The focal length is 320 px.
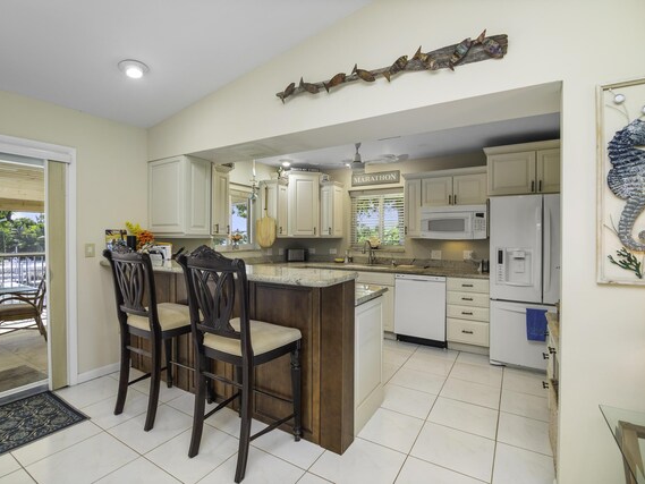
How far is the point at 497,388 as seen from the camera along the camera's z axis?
115 inches

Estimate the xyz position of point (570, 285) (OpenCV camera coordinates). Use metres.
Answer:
(1.19, 0.21, 1.61)

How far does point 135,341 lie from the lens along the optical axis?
312 centimetres

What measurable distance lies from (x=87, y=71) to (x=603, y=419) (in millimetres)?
3789

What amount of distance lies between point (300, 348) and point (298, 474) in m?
0.67

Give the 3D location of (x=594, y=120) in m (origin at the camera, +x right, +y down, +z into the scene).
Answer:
(1.26, -0.56, 1.56)

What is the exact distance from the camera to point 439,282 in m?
3.89

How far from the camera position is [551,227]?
10.7 ft

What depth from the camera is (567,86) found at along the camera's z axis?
1.59m

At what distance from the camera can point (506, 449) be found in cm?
206

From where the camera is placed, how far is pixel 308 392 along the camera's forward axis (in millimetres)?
2066

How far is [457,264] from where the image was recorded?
452cm

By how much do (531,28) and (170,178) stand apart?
3025 millimetres

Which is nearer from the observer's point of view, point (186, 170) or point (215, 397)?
point (215, 397)

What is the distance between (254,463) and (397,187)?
13.4 feet

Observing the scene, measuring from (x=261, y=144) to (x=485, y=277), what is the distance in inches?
110

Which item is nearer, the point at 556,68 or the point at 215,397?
the point at 556,68

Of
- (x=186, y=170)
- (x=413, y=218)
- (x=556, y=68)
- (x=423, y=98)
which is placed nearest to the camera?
(x=556, y=68)

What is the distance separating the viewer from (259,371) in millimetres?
2284

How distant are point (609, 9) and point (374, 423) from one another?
104 inches

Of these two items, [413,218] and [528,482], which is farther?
[413,218]

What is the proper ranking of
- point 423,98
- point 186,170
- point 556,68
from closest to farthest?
point 556,68 → point 423,98 → point 186,170

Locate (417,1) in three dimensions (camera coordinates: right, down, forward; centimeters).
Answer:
(55, -140, 190)
